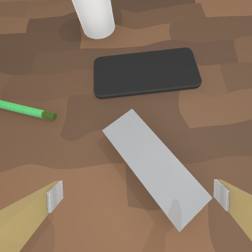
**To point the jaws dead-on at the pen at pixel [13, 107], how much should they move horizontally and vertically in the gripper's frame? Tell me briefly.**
Jog 6.1 inches left and 2.1 inches up.

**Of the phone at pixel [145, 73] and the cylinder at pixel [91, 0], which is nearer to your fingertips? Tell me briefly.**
It's the phone.

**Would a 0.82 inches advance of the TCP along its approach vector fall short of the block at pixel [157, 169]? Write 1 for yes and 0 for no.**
1

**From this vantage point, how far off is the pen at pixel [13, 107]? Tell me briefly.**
Roughly 7.8 inches from the viewpoint.

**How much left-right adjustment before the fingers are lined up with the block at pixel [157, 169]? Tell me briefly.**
About 0.7 inches right, I think.

